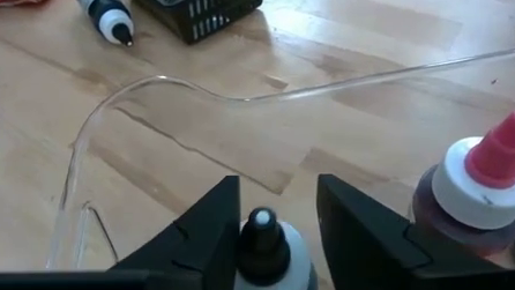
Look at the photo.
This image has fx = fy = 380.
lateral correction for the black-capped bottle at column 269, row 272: Left: 0.6 cm.
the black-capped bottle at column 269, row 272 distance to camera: 9.0 cm.
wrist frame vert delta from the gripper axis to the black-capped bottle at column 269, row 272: Down: 0.7 cm.
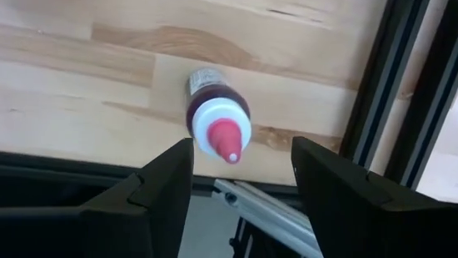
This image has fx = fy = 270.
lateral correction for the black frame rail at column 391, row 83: Right: 12.9 cm.
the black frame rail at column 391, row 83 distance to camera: 22.5 cm.
